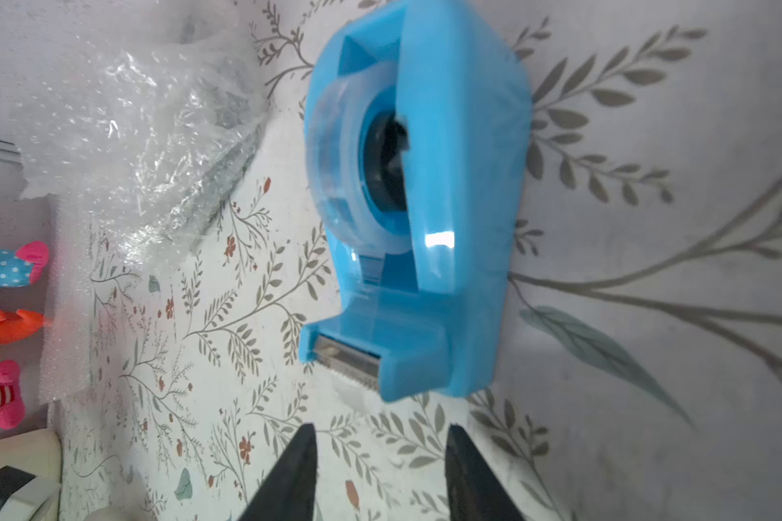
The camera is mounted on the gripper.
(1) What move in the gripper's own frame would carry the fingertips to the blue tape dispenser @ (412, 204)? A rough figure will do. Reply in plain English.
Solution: 1 cm right, 6 cm up and 1 cm forward, gripper frame.
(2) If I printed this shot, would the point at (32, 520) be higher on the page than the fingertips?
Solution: No.
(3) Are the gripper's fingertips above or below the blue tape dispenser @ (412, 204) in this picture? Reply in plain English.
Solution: The gripper's fingertips appear below the blue tape dispenser @ (412, 204) in the picture.
